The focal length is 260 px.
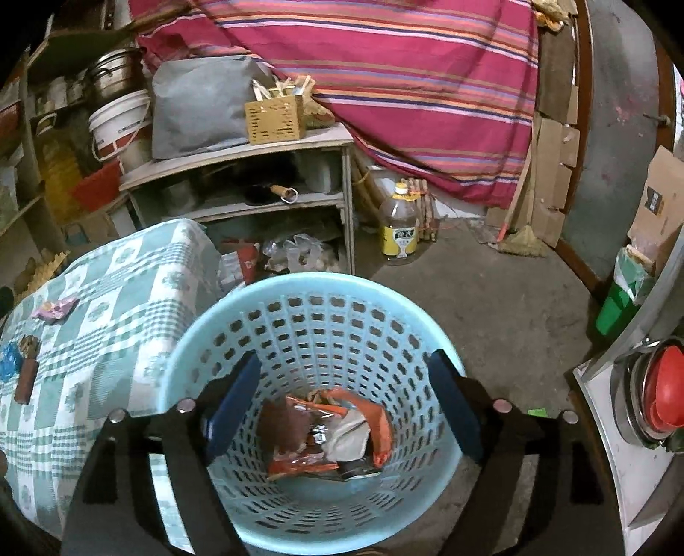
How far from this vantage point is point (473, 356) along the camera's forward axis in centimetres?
75.9

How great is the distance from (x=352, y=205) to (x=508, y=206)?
40.21 inches

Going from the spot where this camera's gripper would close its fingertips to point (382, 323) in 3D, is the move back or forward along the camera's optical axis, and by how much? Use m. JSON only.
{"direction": "forward", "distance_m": 0.141}

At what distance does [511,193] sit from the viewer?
3.833 ft

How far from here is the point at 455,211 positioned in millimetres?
1331

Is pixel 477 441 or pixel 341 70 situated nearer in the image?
pixel 477 441

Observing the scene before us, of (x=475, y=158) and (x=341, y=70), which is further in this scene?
(x=475, y=158)

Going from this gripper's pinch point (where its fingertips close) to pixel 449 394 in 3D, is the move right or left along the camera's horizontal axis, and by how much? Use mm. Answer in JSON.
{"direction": "right", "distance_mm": 41}

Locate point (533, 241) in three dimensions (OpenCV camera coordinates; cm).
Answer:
(100.5, -21.0, 111.0)

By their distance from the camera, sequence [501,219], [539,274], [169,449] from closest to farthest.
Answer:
[169,449]
[539,274]
[501,219]

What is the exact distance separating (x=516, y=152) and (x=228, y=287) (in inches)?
58.90

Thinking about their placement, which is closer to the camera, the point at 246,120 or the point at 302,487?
the point at 302,487

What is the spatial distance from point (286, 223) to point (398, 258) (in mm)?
486

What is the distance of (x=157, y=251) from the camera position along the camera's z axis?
1.220ft

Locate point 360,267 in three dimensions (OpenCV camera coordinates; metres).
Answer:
(0.071, -0.055, 1.093)

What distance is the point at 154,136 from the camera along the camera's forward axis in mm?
706

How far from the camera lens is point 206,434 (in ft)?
0.211

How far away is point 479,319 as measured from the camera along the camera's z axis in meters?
0.867

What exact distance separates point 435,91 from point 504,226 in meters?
0.754

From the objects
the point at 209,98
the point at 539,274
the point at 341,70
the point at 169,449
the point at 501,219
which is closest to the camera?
the point at 169,449

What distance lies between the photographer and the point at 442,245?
1214 mm

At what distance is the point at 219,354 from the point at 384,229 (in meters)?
0.871

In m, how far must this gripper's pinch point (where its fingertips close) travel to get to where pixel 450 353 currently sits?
0.111

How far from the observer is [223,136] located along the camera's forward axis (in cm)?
66.4

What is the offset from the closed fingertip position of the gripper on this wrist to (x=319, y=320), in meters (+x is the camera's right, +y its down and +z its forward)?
(-0.028, 0.009, 0.174)

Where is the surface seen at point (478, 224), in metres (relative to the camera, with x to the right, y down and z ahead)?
(0.778, -0.325, 1.350)

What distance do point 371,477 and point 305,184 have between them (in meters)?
0.836
